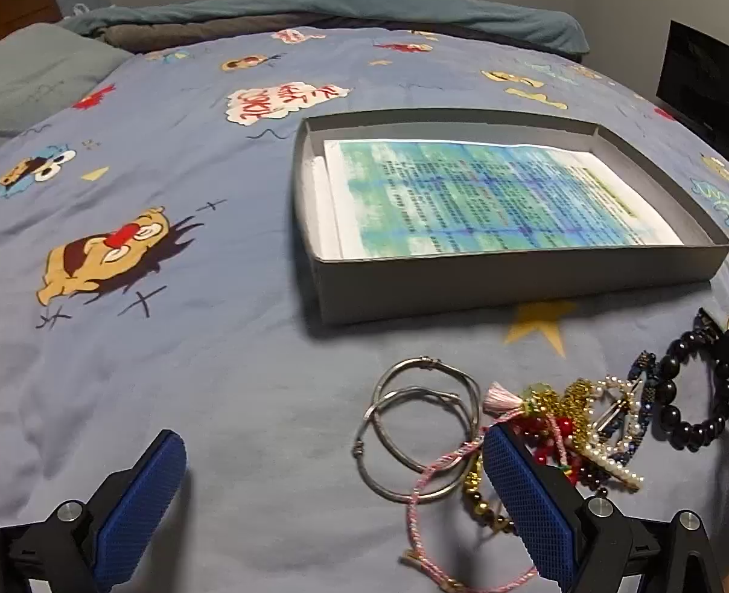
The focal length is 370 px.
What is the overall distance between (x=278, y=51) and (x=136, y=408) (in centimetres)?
75.2

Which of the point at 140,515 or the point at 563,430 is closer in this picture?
the point at 140,515

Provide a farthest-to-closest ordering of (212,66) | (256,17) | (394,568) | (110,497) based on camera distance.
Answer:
(256,17) → (212,66) → (394,568) → (110,497)

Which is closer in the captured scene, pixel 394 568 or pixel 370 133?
pixel 394 568

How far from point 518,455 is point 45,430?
19.1 centimetres

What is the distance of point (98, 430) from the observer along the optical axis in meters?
0.117

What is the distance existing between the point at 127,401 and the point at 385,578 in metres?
0.124

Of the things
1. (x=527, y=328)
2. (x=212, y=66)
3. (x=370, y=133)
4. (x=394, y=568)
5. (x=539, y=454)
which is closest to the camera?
(x=394, y=568)

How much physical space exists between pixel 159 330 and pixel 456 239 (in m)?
0.163

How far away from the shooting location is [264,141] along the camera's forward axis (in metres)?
0.300

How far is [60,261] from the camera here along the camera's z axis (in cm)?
18.7

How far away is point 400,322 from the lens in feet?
0.543

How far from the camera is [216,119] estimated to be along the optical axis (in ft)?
1.143

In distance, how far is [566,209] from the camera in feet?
0.778

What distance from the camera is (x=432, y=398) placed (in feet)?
0.486

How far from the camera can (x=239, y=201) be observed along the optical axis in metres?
0.231

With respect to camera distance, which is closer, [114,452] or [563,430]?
[114,452]

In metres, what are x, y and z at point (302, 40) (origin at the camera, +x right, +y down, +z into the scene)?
(-0.130, -0.607, 0.718)

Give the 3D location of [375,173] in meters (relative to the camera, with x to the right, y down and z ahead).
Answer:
(0.009, -0.090, 0.262)

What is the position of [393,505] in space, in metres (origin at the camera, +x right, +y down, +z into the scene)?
(0.012, 0.078, 0.125)

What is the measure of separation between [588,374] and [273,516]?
0.521ft

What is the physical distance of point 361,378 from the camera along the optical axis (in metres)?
0.149

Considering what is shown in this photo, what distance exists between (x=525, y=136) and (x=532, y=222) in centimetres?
13.3
